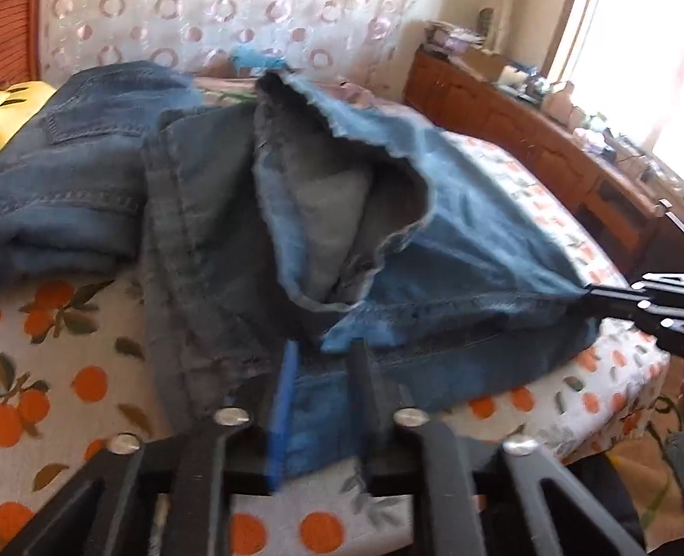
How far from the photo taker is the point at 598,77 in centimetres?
126.9

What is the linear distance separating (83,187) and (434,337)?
0.210 m

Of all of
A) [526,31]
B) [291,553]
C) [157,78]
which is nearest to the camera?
[291,553]

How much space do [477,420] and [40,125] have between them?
14.46 inches

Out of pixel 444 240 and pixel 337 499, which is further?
pixel 444 240

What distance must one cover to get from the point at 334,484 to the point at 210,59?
2.014 meters

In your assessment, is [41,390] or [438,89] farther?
[438,89]

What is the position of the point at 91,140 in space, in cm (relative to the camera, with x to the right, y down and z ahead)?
(-16.6, -9.0, 18.2)

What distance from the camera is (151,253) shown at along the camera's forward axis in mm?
159

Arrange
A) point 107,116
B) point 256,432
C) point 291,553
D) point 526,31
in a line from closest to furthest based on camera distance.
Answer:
point 256,432 → point 291,553 → point 107,116 → point 526,31

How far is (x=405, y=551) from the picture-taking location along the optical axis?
0.409 feet

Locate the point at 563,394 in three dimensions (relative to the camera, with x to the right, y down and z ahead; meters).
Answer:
(0.155, 0.083, 0.206)

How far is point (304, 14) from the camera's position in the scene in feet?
5.063

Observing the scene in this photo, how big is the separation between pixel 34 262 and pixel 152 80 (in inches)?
8.79

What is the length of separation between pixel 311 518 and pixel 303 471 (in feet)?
0.072

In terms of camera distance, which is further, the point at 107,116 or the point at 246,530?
the point at 107,116

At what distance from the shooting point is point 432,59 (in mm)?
1767

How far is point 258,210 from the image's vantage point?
0.180m

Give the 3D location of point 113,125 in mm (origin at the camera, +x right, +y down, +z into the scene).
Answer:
(-161, -108, 198)

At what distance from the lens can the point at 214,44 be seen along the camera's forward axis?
4.936ft

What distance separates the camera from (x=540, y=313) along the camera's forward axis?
0.188 m

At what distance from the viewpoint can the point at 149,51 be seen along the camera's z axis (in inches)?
54.31

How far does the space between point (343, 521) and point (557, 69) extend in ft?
7.040
